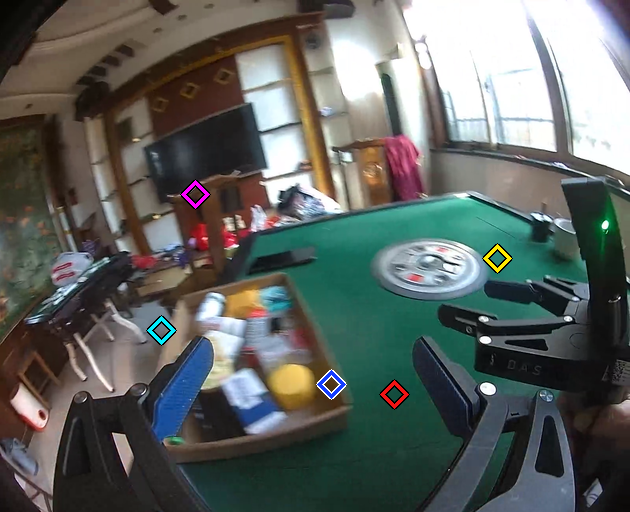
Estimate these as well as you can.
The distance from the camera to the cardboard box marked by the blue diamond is 0.228 meters.
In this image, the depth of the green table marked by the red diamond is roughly 0.222 meters.
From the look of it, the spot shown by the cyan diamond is 1.713 meters from the camera.
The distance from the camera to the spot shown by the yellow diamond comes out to 0.385 meters.
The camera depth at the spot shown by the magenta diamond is 0.851 meters.
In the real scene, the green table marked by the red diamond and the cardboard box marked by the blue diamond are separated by 0.070 meters, point to point.
